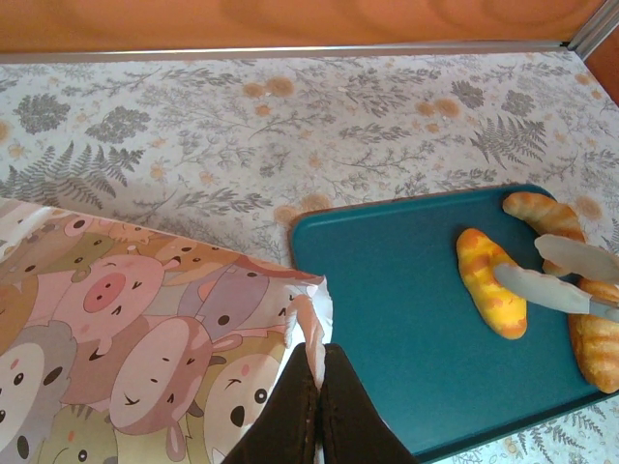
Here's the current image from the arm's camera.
Question: How much distance lies between the yellow-orange roll located at [491, 282] and the croissant located at [542, 213], point to point? Answer in a sentence.
Answer: As the crow flies, the yellow-orange roll located at [491, 282] to the croissant located at [542, 213] is 142 millimetres.

Question: Compute the depth of the tray located at [397, 319] in camera coordinates. Answer in a sentence.
Answer: The range from the camera to the tray located at [397, 319] is 406 millimetres.

Question: If I'm looking through this camera, how far away is the yellow-orange roll located at [491, 282]? Answer in a sentence.
Answer: From the lens, the yellow-orange roll located at [491, 282] is about 405 millimetres away.

Question: How much distance lies between the tray located at [397, 319] and point [293, 366], point to point? Answer in a sentence.
Answer: Taking depth into account, the tray located at [397, 319] and point [293, 366] are 349 millimetres apart.

Question: What's the depth of the croissant located at [542, 213] in this frame? Answer in a sentence.
Answer: The range from the camera to the croissant located at [542, 213] is 473 millimetres.

Question: Point [102, 164] or point [293, 366]: which one is nearer the camera? Answer in a sentence.
Answer: Of point [293, 366] and point [102, 164], the one nearer the lens is point [293, 366].

